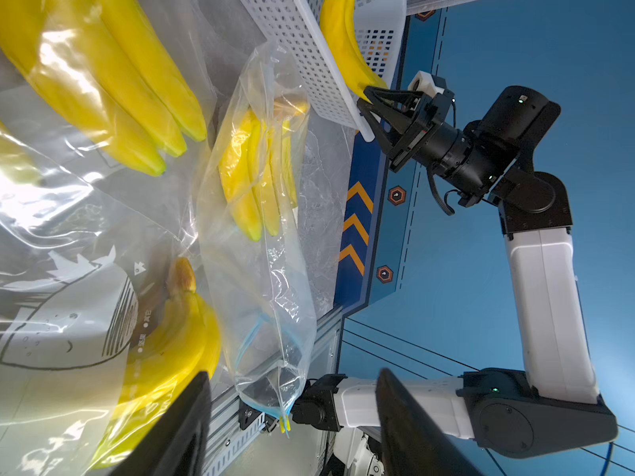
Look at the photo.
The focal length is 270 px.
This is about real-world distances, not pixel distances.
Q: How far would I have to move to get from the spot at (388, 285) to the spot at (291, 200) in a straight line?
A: 54.9 cm
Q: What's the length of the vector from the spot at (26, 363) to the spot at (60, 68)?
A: 17.5 cm
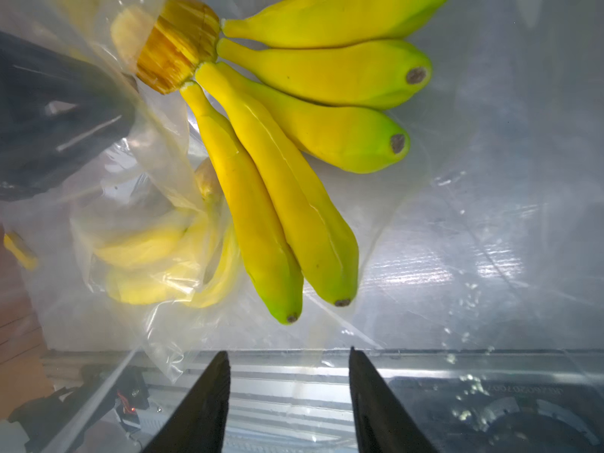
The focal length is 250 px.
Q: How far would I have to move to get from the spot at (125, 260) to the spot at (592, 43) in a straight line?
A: 36.5 cm
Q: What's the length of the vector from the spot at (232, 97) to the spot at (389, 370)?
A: 25.4 cm
